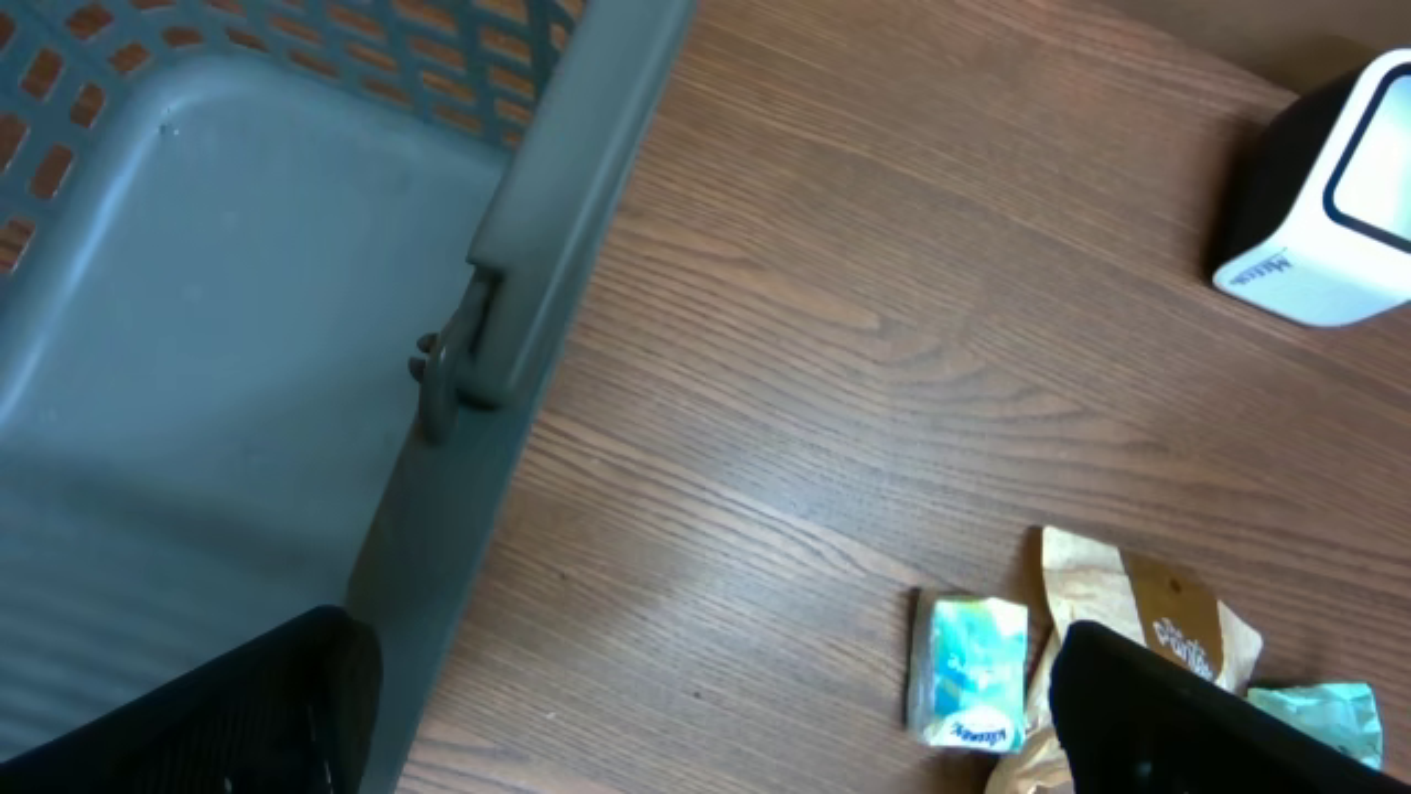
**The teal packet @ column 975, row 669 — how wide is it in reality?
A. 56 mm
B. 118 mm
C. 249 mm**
A

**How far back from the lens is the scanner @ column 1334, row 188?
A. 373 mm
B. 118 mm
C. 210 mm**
A

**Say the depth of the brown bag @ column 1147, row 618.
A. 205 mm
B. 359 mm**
B

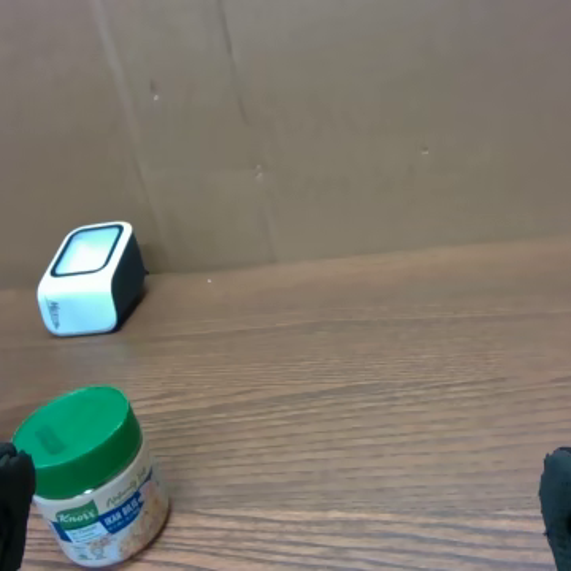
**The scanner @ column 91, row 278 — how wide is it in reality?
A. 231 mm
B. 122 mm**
B

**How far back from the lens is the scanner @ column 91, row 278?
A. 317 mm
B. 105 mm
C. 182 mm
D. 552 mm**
D

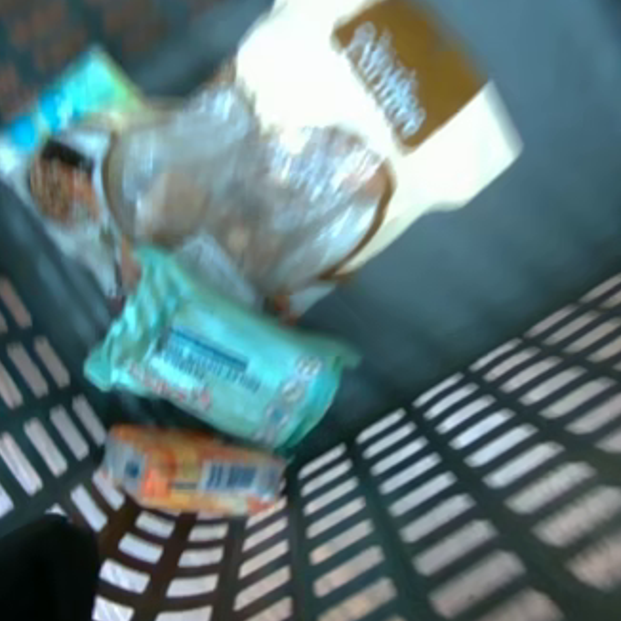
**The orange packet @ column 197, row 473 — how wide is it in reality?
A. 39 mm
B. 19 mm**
A

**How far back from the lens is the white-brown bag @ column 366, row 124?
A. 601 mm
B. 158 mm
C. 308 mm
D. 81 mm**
C

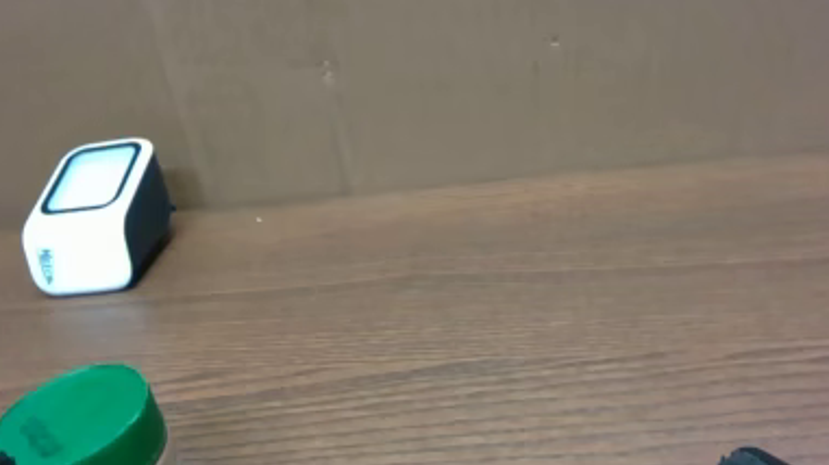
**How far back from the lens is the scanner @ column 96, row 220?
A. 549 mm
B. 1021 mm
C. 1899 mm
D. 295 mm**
A

